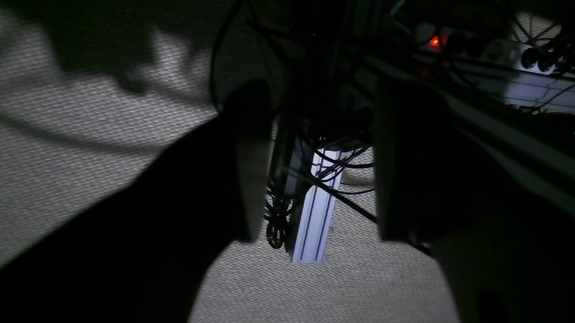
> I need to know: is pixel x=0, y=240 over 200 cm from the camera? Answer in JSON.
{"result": false}
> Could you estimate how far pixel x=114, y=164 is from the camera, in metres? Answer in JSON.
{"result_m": 0.722}
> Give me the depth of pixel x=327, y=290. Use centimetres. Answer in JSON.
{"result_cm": 89.6}
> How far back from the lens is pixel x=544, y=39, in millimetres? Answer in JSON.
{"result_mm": 669}
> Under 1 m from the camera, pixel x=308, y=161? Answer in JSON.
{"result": true}
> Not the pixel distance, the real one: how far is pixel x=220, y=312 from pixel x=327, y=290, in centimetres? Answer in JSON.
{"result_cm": 24.2}
